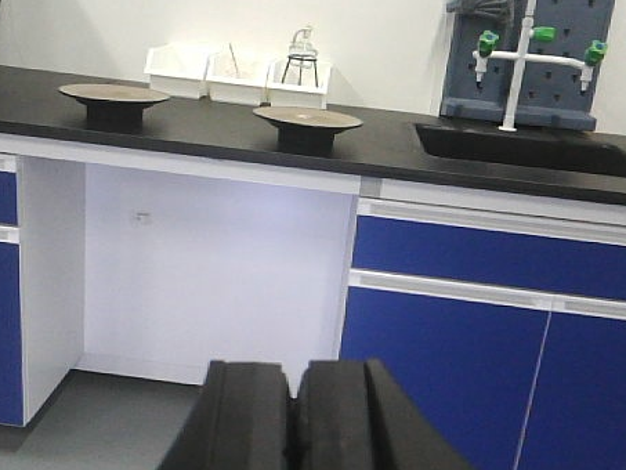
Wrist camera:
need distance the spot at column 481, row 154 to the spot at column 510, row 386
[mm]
~632 mm.

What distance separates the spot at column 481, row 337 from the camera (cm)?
~137 cm.

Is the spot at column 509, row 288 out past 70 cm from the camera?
Yep.

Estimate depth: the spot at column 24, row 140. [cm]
~130 cm.

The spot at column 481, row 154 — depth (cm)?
~177 cm.

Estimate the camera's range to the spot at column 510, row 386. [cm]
~140 cm.

